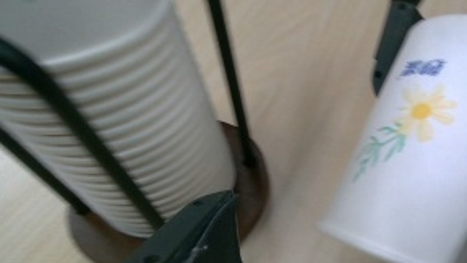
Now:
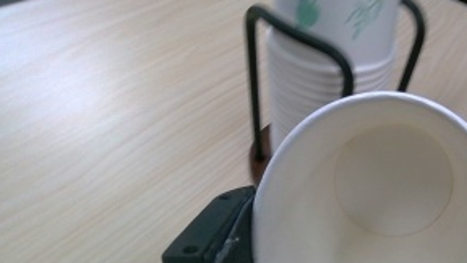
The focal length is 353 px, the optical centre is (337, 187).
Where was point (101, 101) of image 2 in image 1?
out of view
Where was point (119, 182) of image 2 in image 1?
out of view
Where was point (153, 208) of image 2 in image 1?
out of view
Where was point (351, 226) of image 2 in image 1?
out of view
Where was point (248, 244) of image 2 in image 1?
on the gripper
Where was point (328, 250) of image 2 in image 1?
out of view
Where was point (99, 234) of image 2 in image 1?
out of view
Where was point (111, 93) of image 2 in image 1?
out of view
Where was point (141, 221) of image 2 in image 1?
out of view
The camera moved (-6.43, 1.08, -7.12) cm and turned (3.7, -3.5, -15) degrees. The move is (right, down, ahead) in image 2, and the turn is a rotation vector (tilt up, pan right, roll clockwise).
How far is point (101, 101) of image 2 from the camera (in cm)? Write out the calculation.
Same point in image 1: out of view, so can't triangulate
Depth ≈ 29.0 cm
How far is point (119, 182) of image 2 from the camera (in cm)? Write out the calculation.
Same point in image 1: out of view, so can't triangulate
Depth ≈ 24.5 cm
